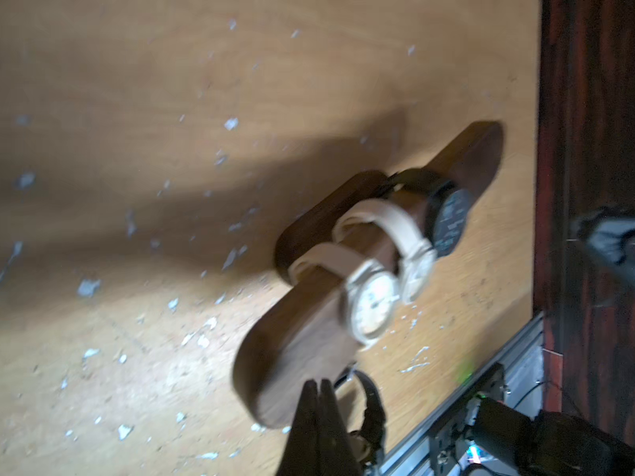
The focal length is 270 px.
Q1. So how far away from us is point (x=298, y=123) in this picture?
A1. 7.9 inches

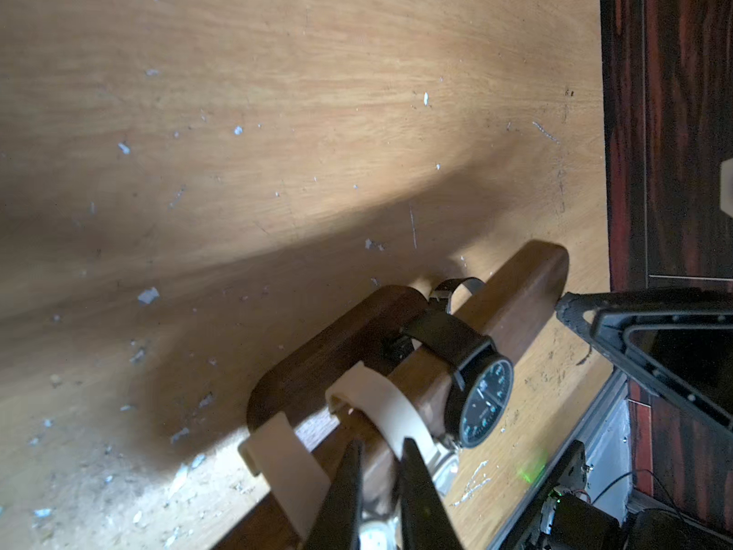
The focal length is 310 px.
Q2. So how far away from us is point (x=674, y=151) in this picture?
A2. 15.9 inches

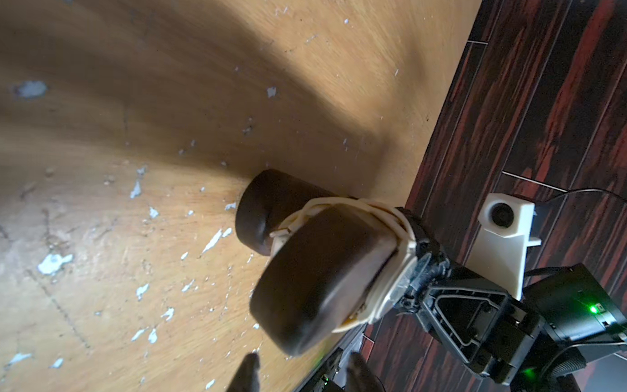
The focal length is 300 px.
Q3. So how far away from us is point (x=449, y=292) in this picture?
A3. 9.9 inches

